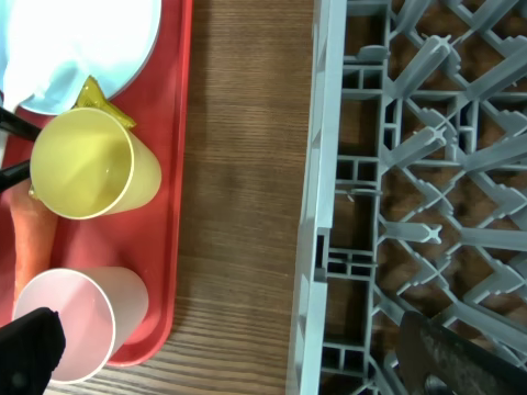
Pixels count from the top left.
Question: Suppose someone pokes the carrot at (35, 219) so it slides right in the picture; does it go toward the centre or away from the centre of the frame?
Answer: Toward the centre.

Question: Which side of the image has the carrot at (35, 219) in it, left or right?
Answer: Left.

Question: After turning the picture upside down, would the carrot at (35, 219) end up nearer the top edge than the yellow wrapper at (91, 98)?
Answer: Yes.

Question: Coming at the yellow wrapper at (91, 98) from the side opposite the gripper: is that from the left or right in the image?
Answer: Left.

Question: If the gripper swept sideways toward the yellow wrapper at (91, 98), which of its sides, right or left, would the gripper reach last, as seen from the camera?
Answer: Left.

